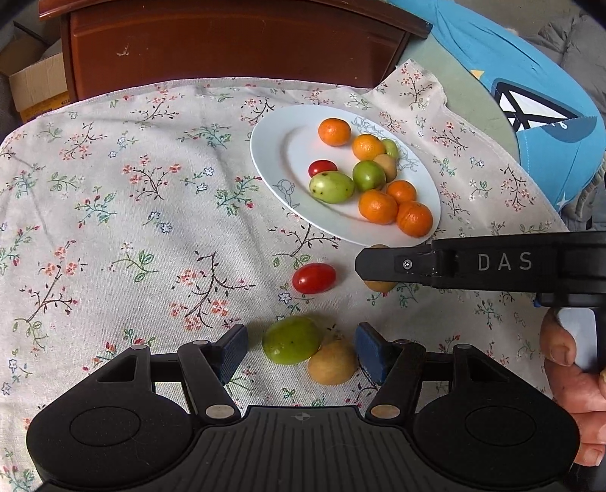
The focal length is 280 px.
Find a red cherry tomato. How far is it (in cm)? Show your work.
Location: (314, 279)
Opposite edges: (291, 279), (336, 277)
Span in pixels = sqrt((336 - 291)^2 + (279 - 277)^2) = 45 px
Real span ≈ 3.0 cm
Distance from the camera = focal length * real span / span in pixels = 280 * 3.0 / 45 = 18.7 cm
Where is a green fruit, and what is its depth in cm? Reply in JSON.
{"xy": [291, 341], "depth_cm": 15.1}
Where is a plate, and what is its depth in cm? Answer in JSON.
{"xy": [273, 151], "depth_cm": 24.4}
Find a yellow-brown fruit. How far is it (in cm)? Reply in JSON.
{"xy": [334, 363], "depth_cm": 14.9}
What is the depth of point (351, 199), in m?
0.244
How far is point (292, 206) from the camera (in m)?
0.209
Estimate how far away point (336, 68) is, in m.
0.328
